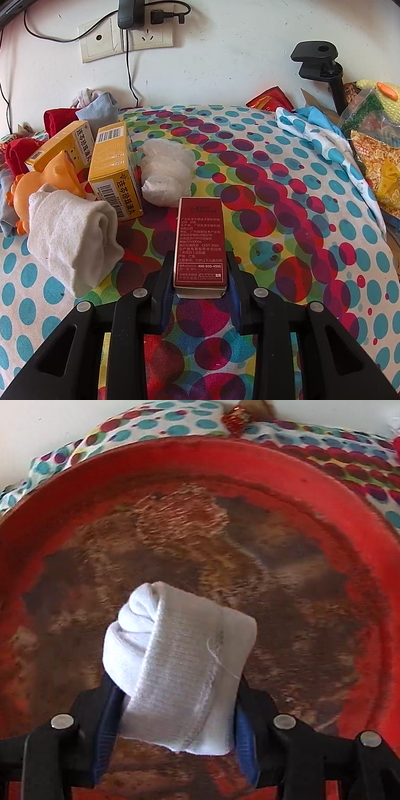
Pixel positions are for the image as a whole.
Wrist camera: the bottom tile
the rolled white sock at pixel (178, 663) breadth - 47 millimeters
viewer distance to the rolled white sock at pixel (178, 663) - 89 millimeters
